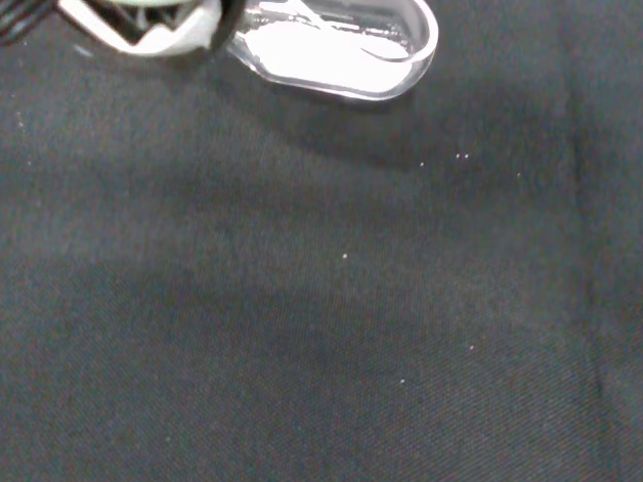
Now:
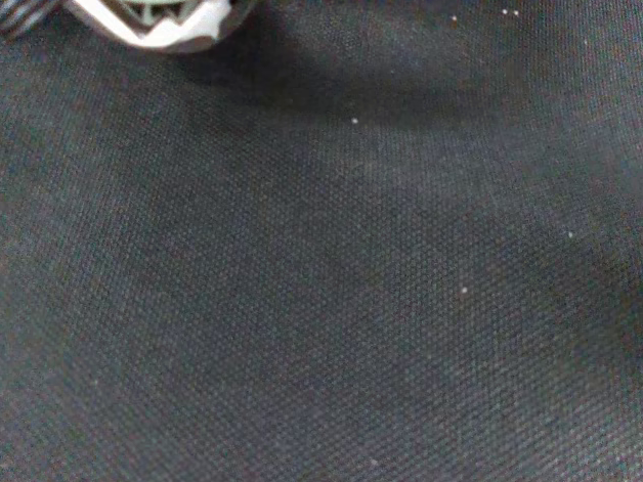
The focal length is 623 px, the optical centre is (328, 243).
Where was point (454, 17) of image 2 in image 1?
[422, 160]
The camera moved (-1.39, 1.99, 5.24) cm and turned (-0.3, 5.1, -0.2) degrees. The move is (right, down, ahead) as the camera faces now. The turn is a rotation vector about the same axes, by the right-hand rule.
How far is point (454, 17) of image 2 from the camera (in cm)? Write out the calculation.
Match in image 1: (422, 160)
Lens distortion: small
Corrected for the turn = (422, 160) rotated by (0.3, -5.1, 0.2) degrees = (366, 158)
Parallax in y = 158 - 17 = 141 px
Pixels from centre = 158 - 243 = -85 px
Depth = (focal length * move down - pixels from centre * move ahead) / parallax = (623 * 1.99 - (-85) * 5.24) / 141 = (1239.77 - (-445.4)) / 141 = 1685.17 / 141 = 12.0 cm
